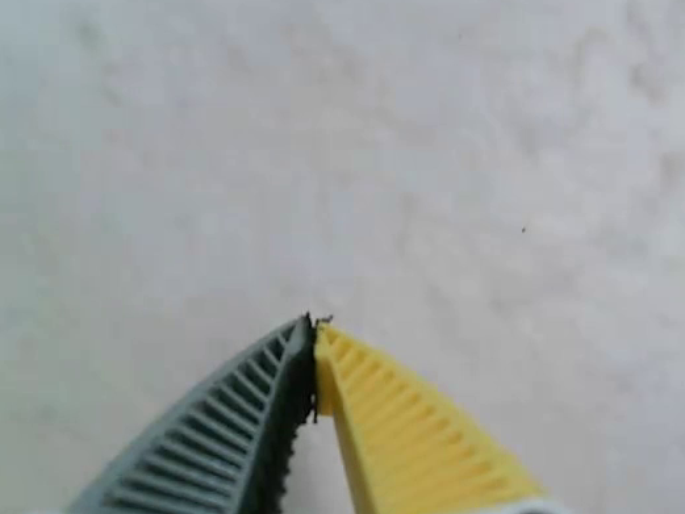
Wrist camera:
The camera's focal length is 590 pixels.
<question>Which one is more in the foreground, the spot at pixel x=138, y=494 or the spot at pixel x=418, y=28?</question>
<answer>Looks like the spot at pixel x=138, y=494.</answer>
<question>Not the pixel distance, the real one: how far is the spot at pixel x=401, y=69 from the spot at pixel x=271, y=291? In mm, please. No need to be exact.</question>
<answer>65 mm or so.</answer>
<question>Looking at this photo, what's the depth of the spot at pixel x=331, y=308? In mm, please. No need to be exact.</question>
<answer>142 mm.</answer>
